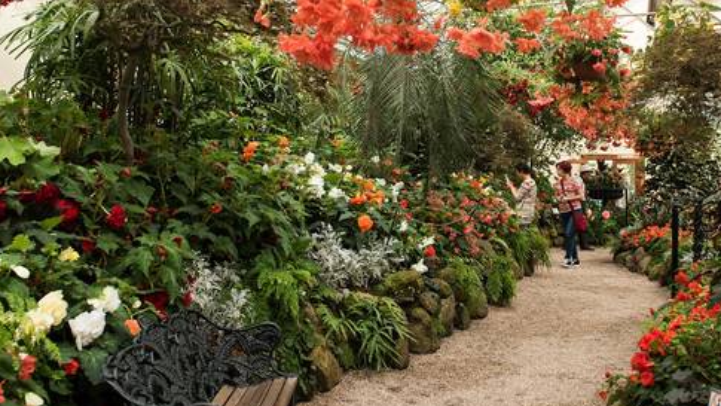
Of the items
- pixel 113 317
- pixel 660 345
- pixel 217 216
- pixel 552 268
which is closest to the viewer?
pixel 113 317

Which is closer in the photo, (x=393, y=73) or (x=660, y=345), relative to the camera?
(x=660, y=345)

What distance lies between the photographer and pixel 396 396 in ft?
13.0

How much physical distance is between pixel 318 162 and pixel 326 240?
1.17m

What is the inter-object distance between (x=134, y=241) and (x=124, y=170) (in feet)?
1.11

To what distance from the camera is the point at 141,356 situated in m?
2.45

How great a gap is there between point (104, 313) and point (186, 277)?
0.89 metres

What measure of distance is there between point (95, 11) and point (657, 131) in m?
3.77

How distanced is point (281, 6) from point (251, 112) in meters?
2.51

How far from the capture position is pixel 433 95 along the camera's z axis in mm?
6395

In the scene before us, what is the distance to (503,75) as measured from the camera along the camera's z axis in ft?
28.8

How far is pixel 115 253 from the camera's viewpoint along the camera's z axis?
305cm

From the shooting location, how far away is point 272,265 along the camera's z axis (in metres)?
3.86

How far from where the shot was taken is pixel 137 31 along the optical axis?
3.30 metres

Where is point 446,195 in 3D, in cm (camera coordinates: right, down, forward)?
(82, -7, 699)

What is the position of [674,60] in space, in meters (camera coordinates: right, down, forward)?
(1.76, -0.80, 4.12)

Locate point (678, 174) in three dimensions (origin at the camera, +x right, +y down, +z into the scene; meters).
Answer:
(4.34, -0.39, 10.08)

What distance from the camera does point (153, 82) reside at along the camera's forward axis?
3962 millimetres

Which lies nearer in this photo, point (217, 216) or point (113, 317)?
point (113, 317)

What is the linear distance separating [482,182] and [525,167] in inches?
94.7

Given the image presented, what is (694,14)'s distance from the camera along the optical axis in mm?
6117

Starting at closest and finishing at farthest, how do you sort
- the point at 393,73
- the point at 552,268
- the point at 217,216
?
the point at 217,216 → the point at 393,73 → the point at 552,268

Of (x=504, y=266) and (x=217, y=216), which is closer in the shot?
(x=217, y=216)
